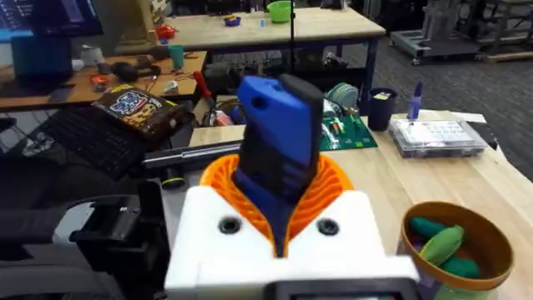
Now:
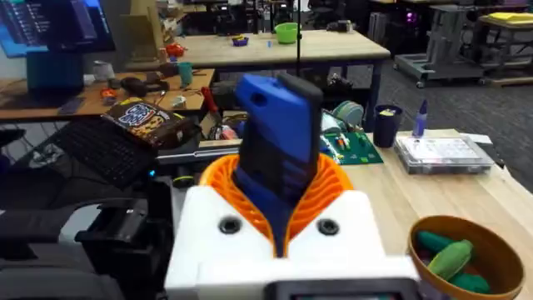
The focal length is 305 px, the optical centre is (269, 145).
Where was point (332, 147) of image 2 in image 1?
[327, 132]
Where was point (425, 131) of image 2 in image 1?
[420, 113]
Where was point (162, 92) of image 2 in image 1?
[154, 77]
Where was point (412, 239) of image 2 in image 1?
[405, 225]
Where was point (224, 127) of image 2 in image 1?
[218, 112]
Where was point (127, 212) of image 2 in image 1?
[121, 209]
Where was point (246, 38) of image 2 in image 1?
[238, 18]
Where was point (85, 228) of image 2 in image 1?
[79, 228]
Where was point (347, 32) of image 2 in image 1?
[342, 10]
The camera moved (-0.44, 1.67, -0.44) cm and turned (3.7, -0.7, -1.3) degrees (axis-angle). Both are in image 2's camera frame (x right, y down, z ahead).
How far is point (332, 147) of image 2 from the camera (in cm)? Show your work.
Same point in image 1: (327, 132)
Lens distortion: small
Corrected for the turn = (327, 132) rotated by (-3.7, 0.7, 1.3) degrees = (331, 153)
Parallax in y = 153 - 147 = 6 px, too small to triangulate
Depth: about 84.2 cm
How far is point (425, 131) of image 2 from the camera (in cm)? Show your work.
Same point in image 1: (420, 113)
Lens distortion: small
Corrected for the turn = (420, 113) rotated by (-3.7, 0.7, 1.3) degrees = (424, 136)
Parallax in y = 136 - 131 = 5 px, too small to triangulate
Depth: about 92.6 cm
